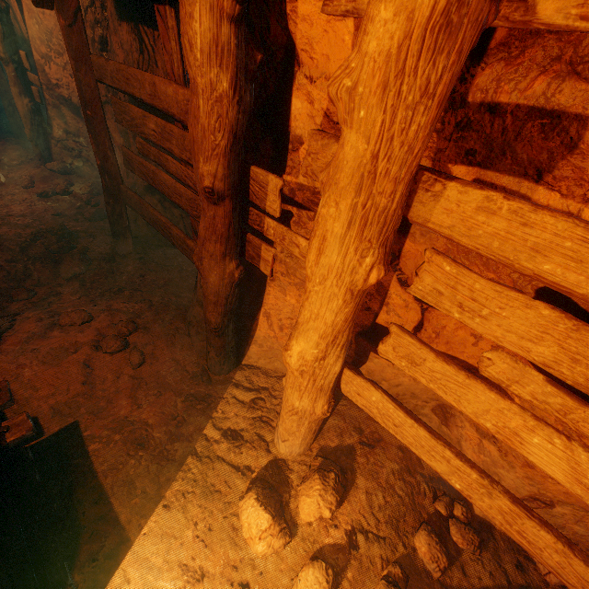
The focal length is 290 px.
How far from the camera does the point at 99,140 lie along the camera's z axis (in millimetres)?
3477

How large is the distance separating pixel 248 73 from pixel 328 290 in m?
1.28

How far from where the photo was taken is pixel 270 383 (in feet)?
10.1

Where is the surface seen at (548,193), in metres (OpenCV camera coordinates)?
(1.17, -0.46, 1.35)

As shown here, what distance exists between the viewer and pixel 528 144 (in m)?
1.32

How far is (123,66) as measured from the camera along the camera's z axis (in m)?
2.66

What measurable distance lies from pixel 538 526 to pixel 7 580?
2343mm

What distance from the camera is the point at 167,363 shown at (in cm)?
315

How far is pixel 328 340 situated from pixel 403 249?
89 centimetres

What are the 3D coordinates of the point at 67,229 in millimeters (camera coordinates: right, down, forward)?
(-3466, -991, 4500)

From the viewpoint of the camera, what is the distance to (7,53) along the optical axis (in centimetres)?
495

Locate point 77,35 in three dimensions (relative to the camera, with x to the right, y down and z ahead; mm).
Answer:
(-2149, -2569, 2920)

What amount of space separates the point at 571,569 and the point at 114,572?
2.52 metres

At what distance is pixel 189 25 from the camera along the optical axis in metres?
1.45

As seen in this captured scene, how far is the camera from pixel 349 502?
227 cm

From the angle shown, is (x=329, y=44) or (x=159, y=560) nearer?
(x=329, y=44)

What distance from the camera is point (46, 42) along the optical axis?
4887 millimetres

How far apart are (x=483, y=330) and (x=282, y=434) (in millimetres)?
1765

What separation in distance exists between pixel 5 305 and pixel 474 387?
15.4ft

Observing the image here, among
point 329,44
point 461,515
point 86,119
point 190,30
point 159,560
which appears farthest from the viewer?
point 86,119

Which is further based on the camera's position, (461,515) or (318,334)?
(461,515)

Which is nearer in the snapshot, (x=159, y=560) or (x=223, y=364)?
(x=159, y=560)

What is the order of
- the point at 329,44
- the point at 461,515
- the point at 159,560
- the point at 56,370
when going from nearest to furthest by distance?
1. the point at 329,44
2. the point at 159,560
3. the point at 461,515
4. the point at 56,370
